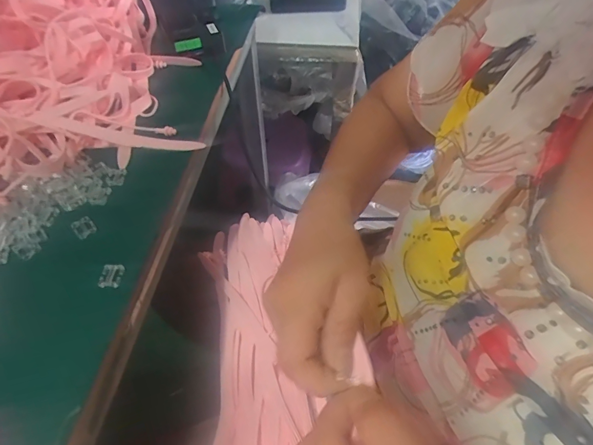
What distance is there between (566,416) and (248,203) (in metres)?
0.986

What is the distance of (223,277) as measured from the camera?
1.497ft

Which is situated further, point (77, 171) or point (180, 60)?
point (180, 60)

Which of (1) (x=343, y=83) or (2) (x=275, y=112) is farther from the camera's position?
(2) (x=275, y=112)

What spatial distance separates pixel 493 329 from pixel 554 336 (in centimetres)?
3.2

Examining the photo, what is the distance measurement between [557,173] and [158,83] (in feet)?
1.499

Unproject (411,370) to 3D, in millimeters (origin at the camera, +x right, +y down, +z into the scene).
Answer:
(81, 104, 254)

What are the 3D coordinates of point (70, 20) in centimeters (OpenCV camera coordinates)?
(-26.4, -23.5, 42.3)

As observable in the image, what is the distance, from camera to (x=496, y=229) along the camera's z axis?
0.203 meters

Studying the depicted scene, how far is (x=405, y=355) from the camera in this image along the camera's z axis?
0.259 metres

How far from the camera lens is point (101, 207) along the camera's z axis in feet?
1.114

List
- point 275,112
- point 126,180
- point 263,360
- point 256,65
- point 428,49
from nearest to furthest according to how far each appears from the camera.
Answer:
point 428,49, point 126,180, point 263,360, point 256,65, point 275,112

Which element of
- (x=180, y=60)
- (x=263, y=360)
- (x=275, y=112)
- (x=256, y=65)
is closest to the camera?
(x=263, y=360)

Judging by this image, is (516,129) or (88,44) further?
(88,44)

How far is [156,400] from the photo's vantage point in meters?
0.515

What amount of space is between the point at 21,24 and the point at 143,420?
0.515m

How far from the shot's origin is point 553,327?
17.0cm

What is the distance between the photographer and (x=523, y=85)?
189mm

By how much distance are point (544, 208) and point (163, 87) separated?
460mm

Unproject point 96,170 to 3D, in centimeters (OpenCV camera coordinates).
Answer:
(-20.0, -5.1, 36.2)

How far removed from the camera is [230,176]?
100.7 cm

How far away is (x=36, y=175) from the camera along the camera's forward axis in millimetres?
341

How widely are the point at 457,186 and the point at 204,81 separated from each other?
38.2 centimetres
